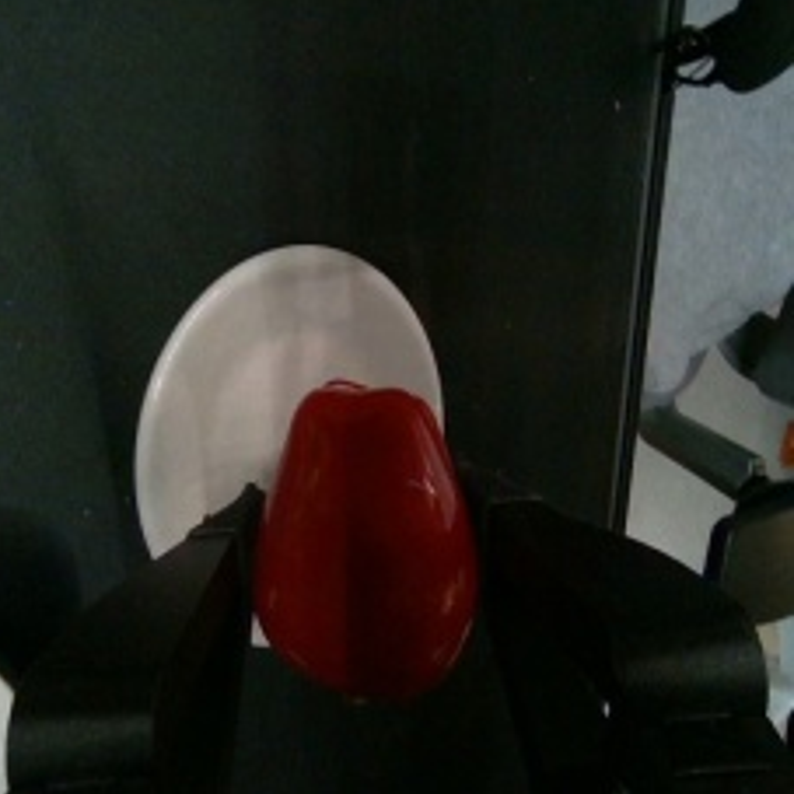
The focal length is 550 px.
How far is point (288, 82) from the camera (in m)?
0.168
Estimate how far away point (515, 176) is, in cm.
20.8
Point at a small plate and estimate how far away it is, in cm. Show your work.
Pixel: (278, 383)
Edge pixels: (138, 437), (411, 311)
Apparent span = √((411 - 138)² + (437 - 311)²) = 301 px
Real span ≈ 9.4 cm
Depth = focal length · real span / apparent span = 550 · 9.4 / 301 = 17.2 cm
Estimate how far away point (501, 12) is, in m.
0.190
